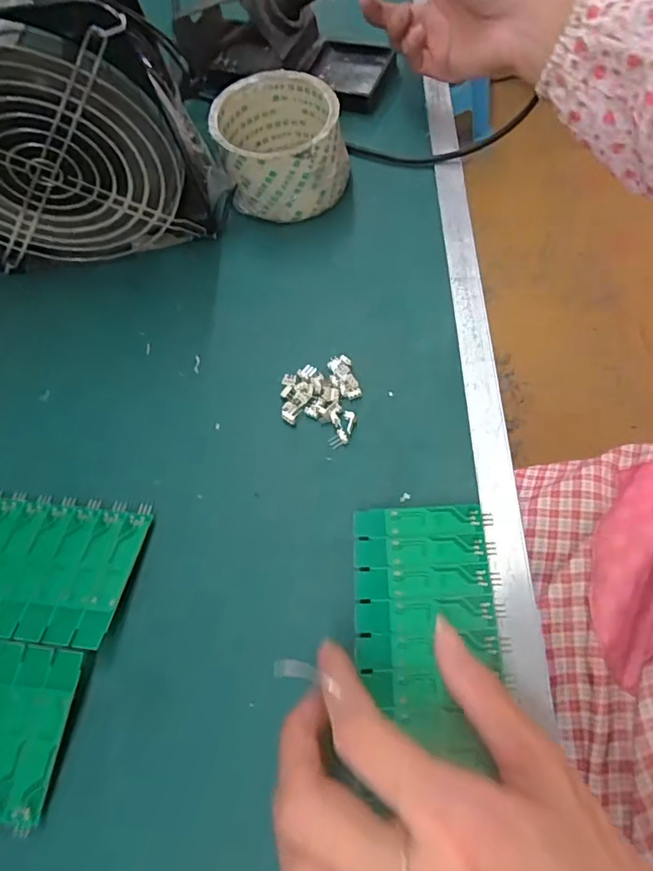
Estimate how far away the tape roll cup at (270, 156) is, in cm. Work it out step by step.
Endpoints: (280, 70), (280, 224)
Physical size ≈ 10.5 cm
Size in the image = 224 - 70 = 154 px
Focal length ≈ 530 px
Distance = focal length · physical size / size in the image = 530 · 10.5 / 154 = 36.1 cm
